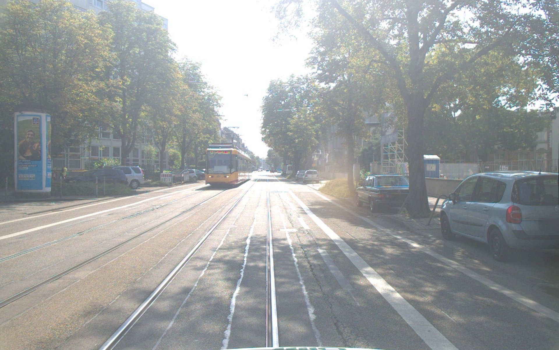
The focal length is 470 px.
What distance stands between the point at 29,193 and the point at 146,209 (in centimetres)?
791

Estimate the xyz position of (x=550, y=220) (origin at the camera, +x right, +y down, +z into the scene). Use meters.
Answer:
(4.65, 0.80, 8.20)

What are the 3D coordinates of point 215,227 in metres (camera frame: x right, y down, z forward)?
(-1.77, 1.36, 12.14)

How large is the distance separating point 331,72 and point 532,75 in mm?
12907

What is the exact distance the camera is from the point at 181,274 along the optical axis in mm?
6687

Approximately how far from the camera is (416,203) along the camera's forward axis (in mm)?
15112

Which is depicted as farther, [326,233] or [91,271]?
[326,233]

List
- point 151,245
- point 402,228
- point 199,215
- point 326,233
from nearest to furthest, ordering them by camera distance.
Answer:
point 151,245
point 326,233
point 402,228
point 199,215

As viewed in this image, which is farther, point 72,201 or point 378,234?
point 72,201

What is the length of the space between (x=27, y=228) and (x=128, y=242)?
4.15 meters

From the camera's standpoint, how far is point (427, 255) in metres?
8.76

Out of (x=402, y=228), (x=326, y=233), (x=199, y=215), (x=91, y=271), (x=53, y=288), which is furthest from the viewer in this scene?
(x=199, y=215)

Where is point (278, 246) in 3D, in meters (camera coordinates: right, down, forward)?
(-0.11, 1.37, 9.21)

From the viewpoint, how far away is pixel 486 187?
29.8 feet

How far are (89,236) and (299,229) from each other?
16.0ft

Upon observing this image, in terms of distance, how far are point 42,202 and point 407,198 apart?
51.3 feet

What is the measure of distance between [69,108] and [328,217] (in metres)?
15.7

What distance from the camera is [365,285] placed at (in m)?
6.26

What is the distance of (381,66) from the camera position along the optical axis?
754 inches

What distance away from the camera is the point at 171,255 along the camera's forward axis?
817cm

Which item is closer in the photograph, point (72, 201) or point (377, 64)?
point (377, 64)

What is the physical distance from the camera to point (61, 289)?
5.83 metres

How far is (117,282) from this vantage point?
246 inches
